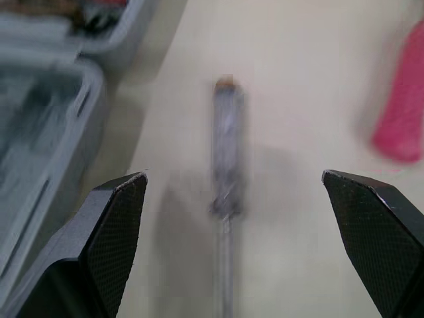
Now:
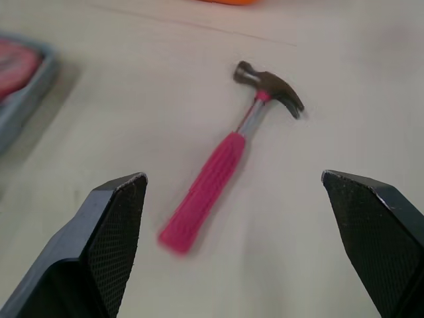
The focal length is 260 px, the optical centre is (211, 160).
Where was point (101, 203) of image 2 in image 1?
on the gripper
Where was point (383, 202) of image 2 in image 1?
on the gripper
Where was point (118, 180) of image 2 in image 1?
on the gripper
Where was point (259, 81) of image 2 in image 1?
out of view
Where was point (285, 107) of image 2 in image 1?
out of view
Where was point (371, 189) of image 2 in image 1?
on the gripper
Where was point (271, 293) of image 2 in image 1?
out of view
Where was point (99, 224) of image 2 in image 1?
on the gripper
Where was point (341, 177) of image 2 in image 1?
on the gripper
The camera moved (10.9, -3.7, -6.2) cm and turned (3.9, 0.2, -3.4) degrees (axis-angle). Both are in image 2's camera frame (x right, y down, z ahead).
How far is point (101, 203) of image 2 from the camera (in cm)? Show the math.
Same point in image 1: it moves with the camera, so can't triangulate
Estimated depth ≈ 6.9 cm
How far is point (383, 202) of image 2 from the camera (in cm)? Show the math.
Same point in image 1: it moves with the camera, so can't triangulate
Estimated depth ≈ 6.8 cm
